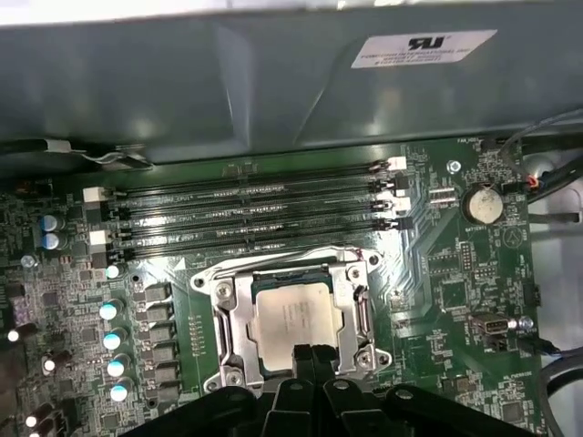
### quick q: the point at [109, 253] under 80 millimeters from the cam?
No.

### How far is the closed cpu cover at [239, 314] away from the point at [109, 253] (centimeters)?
Roughly 6.9 centimeters.

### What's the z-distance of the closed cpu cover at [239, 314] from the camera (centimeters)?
Roughly 18.5 centimeters.

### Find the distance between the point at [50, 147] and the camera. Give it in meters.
Roughly 0.137 meters.

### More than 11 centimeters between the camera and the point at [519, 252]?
Yes.

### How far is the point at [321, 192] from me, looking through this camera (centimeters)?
Roughly 19.3 centimeters.

